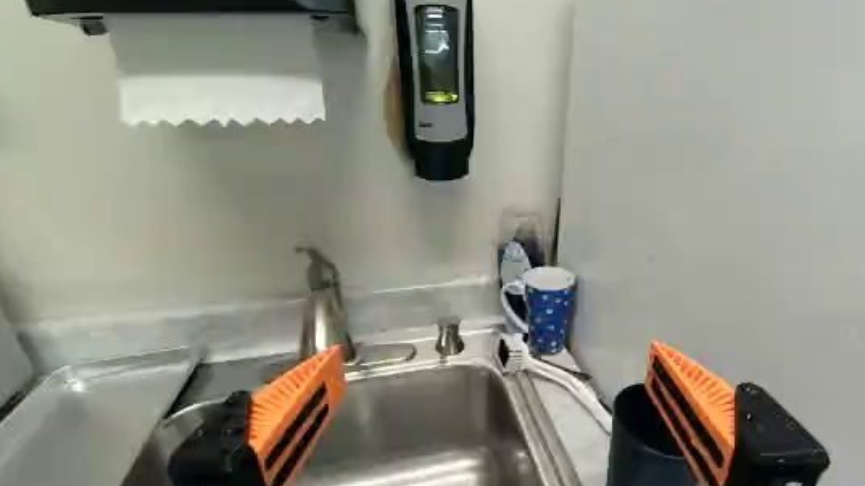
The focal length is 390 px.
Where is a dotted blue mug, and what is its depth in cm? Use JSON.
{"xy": [546, 288], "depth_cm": 64.9}
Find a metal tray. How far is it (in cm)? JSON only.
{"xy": [60, 454], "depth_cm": 49.8}
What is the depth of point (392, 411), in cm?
67.6
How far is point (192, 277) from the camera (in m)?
0.669
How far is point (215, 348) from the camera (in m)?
0.693
